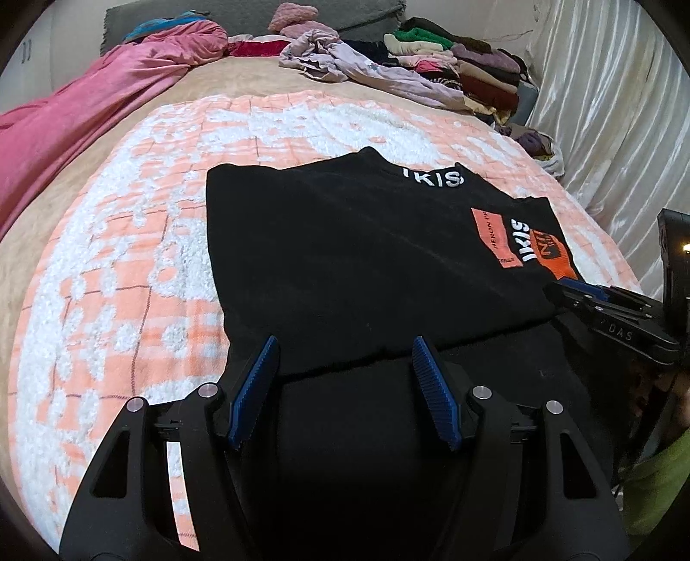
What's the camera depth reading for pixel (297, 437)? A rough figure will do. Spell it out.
One hundred one millimetres.
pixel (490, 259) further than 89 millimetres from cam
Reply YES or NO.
YES.
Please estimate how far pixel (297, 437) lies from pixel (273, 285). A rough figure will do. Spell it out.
Seventy-nine millimetres.
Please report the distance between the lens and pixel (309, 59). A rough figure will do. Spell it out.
Six hundred twenty-four millimetres.
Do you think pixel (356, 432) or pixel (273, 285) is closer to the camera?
Pixel (356, 432).
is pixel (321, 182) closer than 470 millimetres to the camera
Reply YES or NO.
YES.
